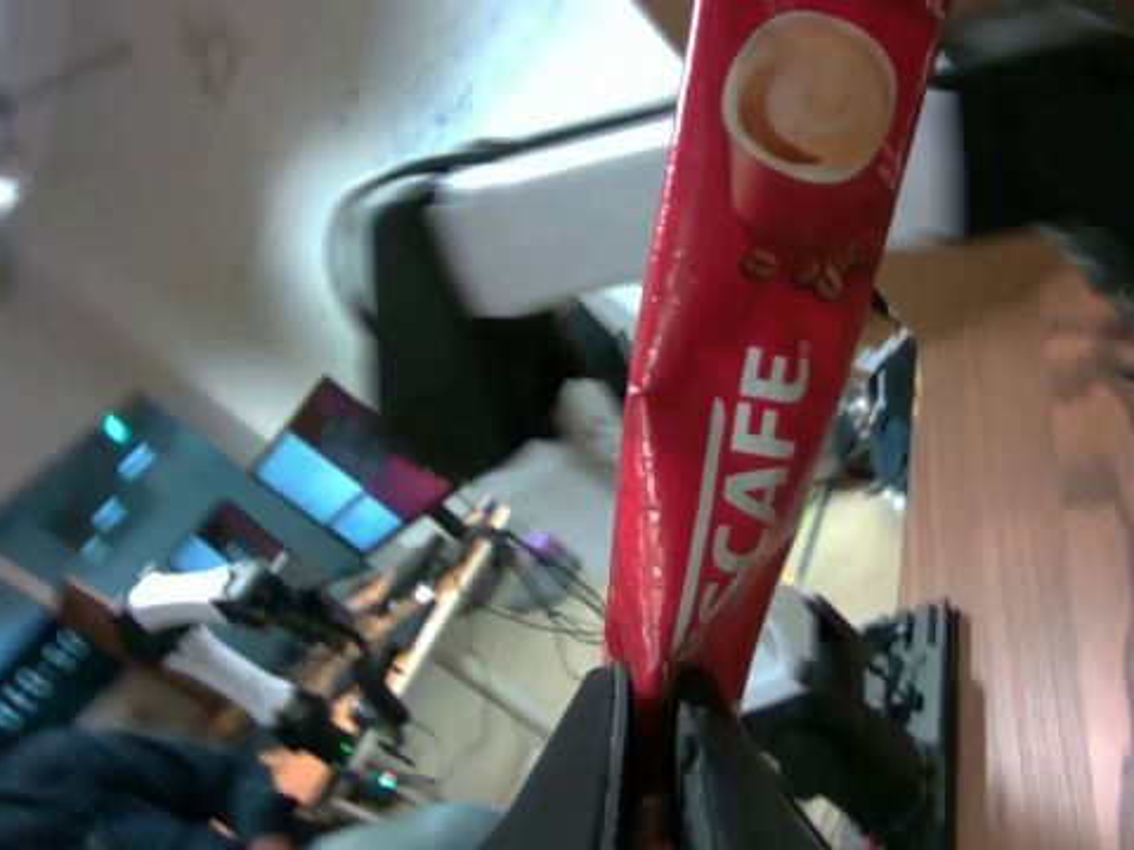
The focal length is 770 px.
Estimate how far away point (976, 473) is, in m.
0.664
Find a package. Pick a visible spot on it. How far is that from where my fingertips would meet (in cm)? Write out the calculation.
Where the fingertips would meet: pixel (652, 704), depth ≈ 9.5 cm
Package: pixel (806, 67), depth ≈ 7.7 cm
Ahead = object depth - fingertip depth = 7.7 - 9.5 = -1.8 cm
Right of the fingertips ≈ 1.6 cm
Down from the fingertips ≈ -7.1 cm
Straight-line distance = √(ahead² + right² + down²) = √((-1.8)² + 1.6² + (-7.1)²) = 7.5 cm
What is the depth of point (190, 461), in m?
3.680
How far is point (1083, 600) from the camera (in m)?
0.502
